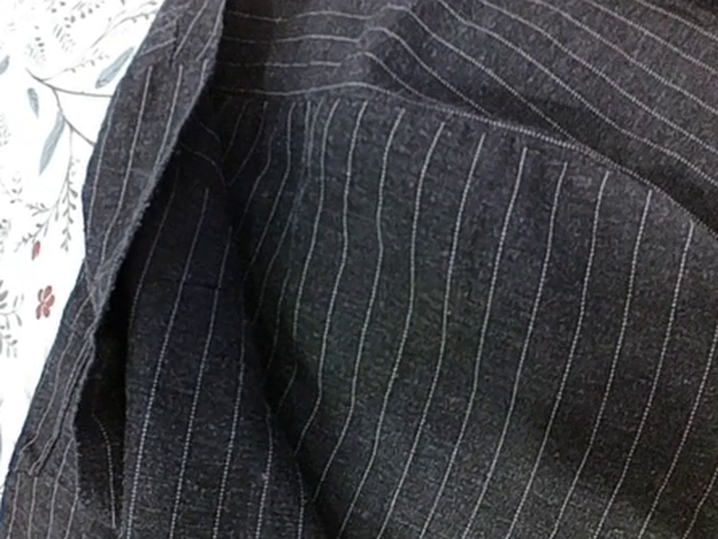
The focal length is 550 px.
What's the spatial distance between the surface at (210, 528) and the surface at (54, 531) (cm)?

About 10.6 centimetres apart.

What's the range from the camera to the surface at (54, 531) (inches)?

Around 7.2 inches.

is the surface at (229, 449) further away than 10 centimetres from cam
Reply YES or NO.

YES

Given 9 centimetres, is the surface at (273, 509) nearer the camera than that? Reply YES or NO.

NO

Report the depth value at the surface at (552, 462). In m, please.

Looks like 0.134 metres.

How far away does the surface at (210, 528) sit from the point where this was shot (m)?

It's about 0.131 metres away.

